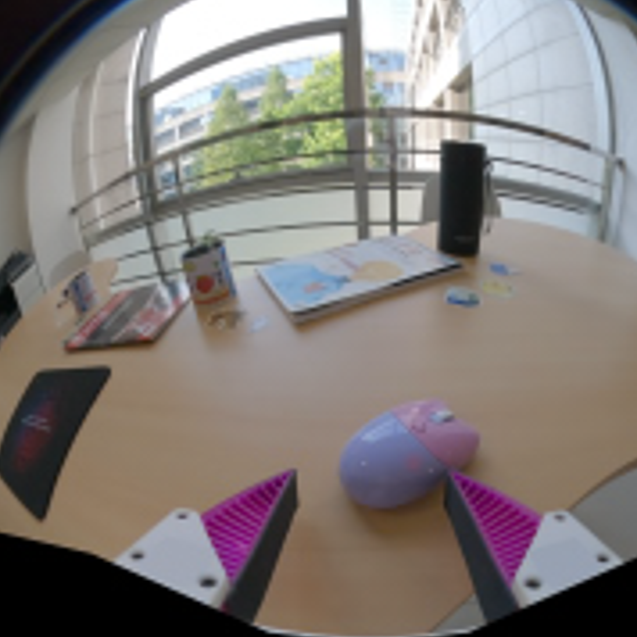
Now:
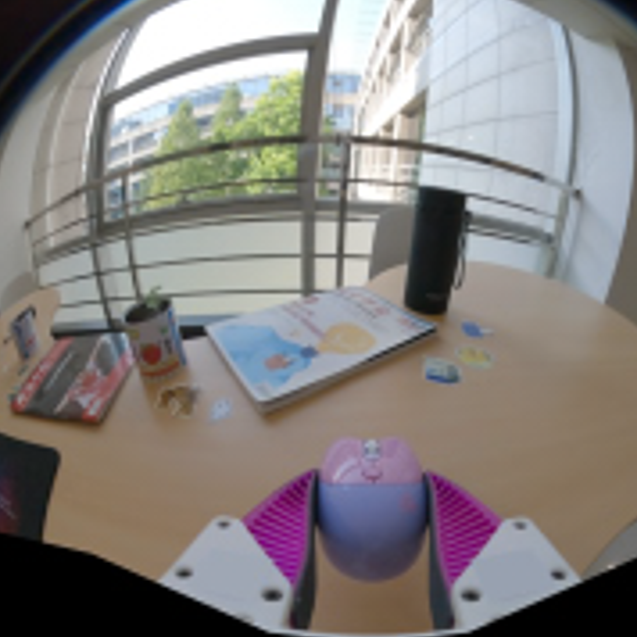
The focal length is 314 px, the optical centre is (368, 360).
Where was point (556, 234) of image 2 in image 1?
[603, 202]
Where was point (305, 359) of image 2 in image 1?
[339, 284]
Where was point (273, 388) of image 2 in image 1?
[307, 304]
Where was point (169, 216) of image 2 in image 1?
[224, 192]
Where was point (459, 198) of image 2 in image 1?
[479, 150]
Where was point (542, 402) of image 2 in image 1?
[560, 329]
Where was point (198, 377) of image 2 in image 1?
[244, 302]
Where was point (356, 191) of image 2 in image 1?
[405, 161]
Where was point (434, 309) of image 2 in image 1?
[465, 252]
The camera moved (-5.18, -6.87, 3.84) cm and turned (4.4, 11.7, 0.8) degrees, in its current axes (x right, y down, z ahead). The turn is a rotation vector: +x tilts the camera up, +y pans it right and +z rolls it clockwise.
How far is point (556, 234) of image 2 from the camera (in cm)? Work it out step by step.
Same point in image 1: (603, 202)
Lens distortion: too large to triangulate
Depth ~ 159.6 cm
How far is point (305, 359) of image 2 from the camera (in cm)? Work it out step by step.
Same point in image 1: (339, 284)
Lens distortion: small
Without the rotation = (339, 284) rotated by (-4.4, -11.7, -0.8) degrees = (272, 307)
Shift in y = 307 - 359 = -52 px
Pixels from centre = 307 - 360 = -53 px
Depth = (focal length * move down - pixels from centre * move ahead) / shift = (314 * (-6.87) - (-53) * 3.84) / (-52) = (-2157.18 - (-203.52)) / (-52) = -1953.66 / (-52) = 37.6 cm
